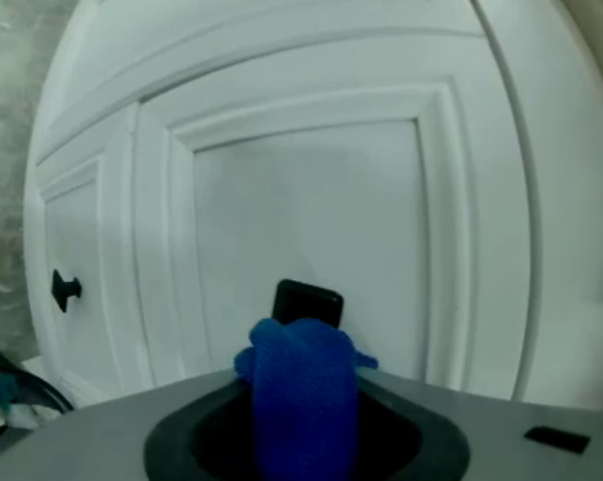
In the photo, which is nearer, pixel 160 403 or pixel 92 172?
pixel 160 403

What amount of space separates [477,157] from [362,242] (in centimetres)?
6.8

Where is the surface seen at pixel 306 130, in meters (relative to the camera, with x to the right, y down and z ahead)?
(0.002, -0.056, 0.112)

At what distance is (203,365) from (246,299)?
5.5cm

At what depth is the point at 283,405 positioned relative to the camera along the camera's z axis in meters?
0.068

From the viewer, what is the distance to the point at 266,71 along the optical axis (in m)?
0.111

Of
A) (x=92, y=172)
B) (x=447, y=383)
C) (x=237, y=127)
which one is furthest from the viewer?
(x=92, y=172)

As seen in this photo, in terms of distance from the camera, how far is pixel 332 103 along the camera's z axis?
0.105m

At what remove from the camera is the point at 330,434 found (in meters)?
0.064

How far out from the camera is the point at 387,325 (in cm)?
10.5

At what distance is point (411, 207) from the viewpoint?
102 millimetres

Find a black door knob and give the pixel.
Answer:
(62, 291)

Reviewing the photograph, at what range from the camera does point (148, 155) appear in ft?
0.427

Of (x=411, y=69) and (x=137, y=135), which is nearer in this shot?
(x=411, y=69)

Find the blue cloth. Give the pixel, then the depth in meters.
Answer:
(304,409), 0.067 meters

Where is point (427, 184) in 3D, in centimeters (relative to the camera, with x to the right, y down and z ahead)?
(5.7, -2.6, 9.8)

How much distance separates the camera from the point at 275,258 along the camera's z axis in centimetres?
11.7

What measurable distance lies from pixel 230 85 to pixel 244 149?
0.132 feet

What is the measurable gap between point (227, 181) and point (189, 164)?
0.030 m
